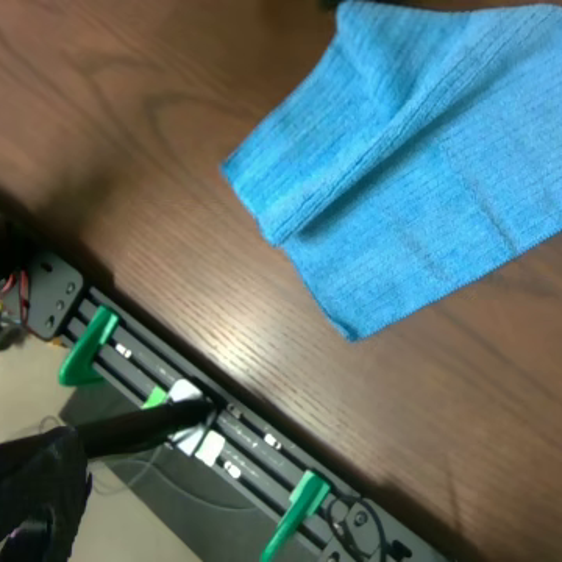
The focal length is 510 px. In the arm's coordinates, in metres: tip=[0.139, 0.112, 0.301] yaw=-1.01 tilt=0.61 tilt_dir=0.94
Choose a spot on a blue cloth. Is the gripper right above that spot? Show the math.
Blue cloth: pixel (469, 127)
Going straight down, the gripper lands at: (426, 375)
Offset right in the image ≈ 0.038 m
Offset up in the image ≈ 0.199 m
Image right, in the arm's axes = (cos(yaw), sin(yaw)) = (cos(-1.01), sin(-1.01)) = (0.532, -0.847)
Image up, in the arm's axes = (-sin(yaw), cos(yaw)) = (0.847, 0.532)
Move = offset right × image right + offset up × image up = 0.038 × (0.532, -0.847) + 0.199 × (0.847, 0.532) = (0.189, 0.074) m
Goal = tip + move = (0.139, 0.112) + (0.189, 0.074) = (0.328, 0.186) m
Length of the move = √(0.189² + 0.074²) = 0.203 m
Lined up (within 0.02 m)? 0.203 ≥ 0.02, so no
